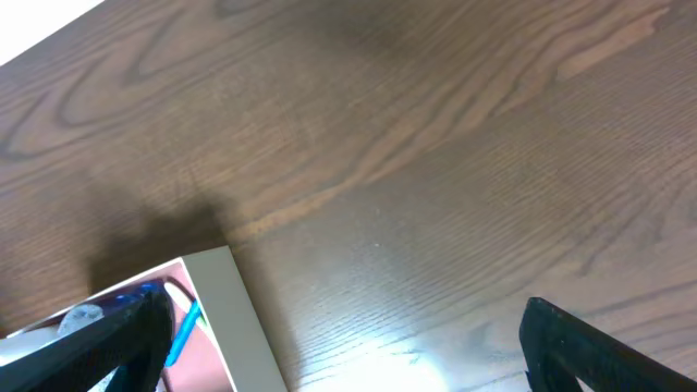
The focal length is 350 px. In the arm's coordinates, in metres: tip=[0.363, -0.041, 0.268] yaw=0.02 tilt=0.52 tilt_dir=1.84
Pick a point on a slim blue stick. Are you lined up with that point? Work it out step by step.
Slim blue stick: at (180, 347)
Going straight down, the gripper lands at: (384, 247)
Offset right in the picture ≈ -0.223 m
Offset up in the picture ≈ -0.113 m
Picture right, in the arm's axes = (cos(yaw), sin(yaw)) = (cos(0.02), sin(0.02)) = (1.000, 0.020)
Picture up, in the arm's axes = (-sin(yaw), cos(yaw)) = (-0.020, 1.000)
Move = offset right × picture right + offset up × picture up = -0.223 × (1.000, 0.020) + (-0.113) × (-0.020, 1.000) = (-0.221, -0.117) m
Target = tip + move = (0.363, -0.041) + (-0.221, -0.117) = (0.142, -0.158) m
Length of the move = √((-0.221)² + (-0.117)²) = 0.250 m
Lined up (within 0.02 m)? 0.250 ≥ 0.02, so no
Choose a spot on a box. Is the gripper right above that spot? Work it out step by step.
Box: at (225, 363)
Going straight down, the gripper lands at: (384, 247)
Offset right in the picture ≈ -0.133 m
Offset up in the picture ≈ -0.095 m
Picture right, in the arm's axes = (cos(yaw), sin(yaw)) = (cos(0.02), sin(0.02)) = (1.000, 0.020)
Picture up, in the arm's axes = (-sin(yaw), cos(yaw)) = (-0.020, 1.000)
Move = offset right × picture right + offset up × picture up = -0.133 × (1.000, 0.020) + (-0.095) × (-0.020, 1.000) = (-0.131, -0.098) m
Target = tip + move = (0.363, -0.041) + (-0.131, -0.098) = (0.232, -0.139) m
Length of the move = √((-0.131)² + (-0.098)²) = 0.164 m
Lined up (within 0.02 m)? 0.164 ≥ 0.02, so no
